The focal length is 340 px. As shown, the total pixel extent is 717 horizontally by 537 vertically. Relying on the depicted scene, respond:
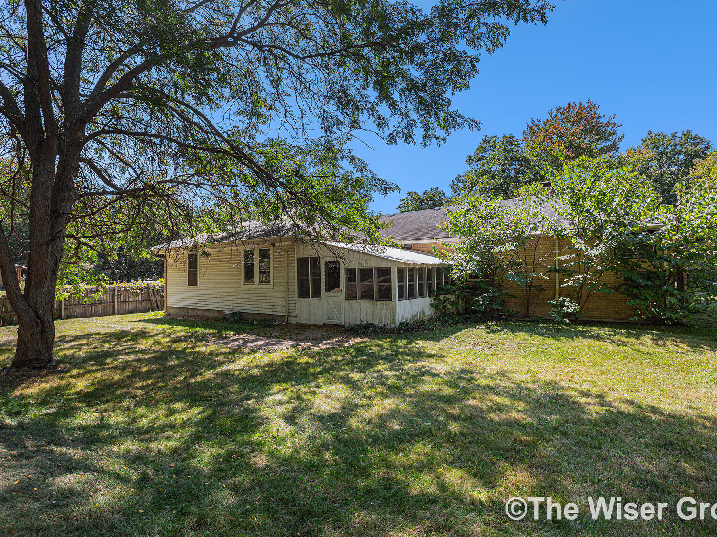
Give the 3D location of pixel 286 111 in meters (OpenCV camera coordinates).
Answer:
(-1.38, -3.05, 6.60)

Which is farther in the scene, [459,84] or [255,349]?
[255,349]

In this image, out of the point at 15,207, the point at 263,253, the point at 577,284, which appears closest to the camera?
the point at 15,207

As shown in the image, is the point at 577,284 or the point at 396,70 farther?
the point at 577,284

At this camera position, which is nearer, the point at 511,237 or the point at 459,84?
the point at 459,84

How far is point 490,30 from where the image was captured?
219 inches

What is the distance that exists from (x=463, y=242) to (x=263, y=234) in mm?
6940

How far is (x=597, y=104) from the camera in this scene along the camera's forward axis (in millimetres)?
25654

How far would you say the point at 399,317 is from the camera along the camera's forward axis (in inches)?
396

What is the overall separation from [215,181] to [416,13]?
499 cm

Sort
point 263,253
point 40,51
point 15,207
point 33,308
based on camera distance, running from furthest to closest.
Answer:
point 263,253, point 15,207, point 33,308, point 40,51

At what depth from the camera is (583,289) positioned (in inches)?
439

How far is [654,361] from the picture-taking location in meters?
6.01

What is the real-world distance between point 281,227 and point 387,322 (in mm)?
4131

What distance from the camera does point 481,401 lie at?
441 centimetres

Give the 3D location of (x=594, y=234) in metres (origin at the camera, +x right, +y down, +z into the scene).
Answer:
(6.86, -0.97, 9.45)

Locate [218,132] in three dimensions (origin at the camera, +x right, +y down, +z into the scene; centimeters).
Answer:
(-255, -249, 630)

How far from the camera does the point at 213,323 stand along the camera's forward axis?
12818 mm

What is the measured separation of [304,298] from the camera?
1182 cm

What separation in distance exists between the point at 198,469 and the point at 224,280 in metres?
11.7

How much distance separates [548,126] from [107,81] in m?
30.3

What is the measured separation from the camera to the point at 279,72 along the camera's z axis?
6746 millimetres

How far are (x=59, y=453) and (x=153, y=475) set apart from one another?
3.17ft
